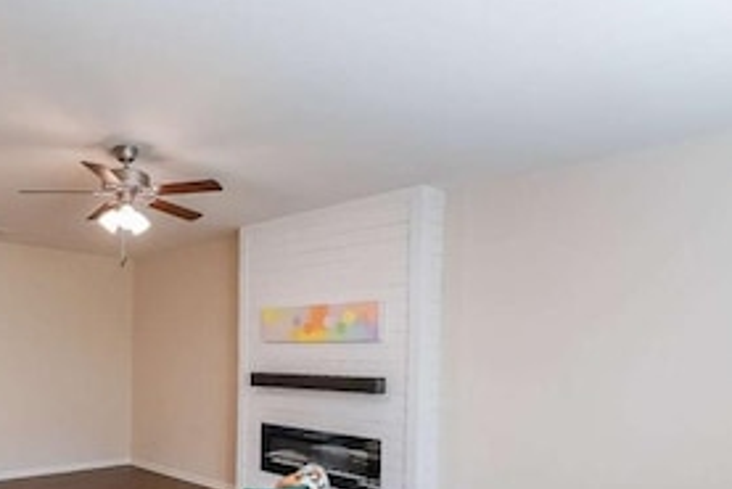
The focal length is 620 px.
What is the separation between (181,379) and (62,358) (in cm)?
150

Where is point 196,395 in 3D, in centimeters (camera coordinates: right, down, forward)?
(-188, 166, 664)

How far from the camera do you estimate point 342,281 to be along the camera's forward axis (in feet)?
17.5

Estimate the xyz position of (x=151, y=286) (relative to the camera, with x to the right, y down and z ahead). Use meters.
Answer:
(-2.62, 0.48, 7.33)

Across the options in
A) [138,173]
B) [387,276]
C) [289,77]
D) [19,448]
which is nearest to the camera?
[289,77]

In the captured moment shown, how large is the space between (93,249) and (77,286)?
1.81 feet

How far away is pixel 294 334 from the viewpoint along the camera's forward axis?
18.1 ft

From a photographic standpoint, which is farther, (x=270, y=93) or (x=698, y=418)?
(x=698, y=418)

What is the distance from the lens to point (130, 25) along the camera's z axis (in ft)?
8.05

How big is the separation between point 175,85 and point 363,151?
1465mm

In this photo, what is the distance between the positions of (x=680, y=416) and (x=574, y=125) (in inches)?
68.7

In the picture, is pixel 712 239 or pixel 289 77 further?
pixel 712 239

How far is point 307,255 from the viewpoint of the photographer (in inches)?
219

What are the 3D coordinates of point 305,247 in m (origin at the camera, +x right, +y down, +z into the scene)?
(-0.58, 0.04, 5.59)

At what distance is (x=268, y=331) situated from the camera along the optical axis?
5.71 m

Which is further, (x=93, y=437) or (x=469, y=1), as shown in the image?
(x=93, y=437)

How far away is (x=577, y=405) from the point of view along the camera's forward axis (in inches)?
174

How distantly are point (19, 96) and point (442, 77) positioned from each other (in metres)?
1.98

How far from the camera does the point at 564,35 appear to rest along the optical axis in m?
2.99

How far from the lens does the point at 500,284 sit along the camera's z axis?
15.9 ft

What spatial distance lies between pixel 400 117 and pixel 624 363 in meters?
2.05

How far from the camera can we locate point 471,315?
4928mm

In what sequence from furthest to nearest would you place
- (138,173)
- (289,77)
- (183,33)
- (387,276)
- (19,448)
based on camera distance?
(19,448), (387,276), (138,173), (289,77), (183,33)
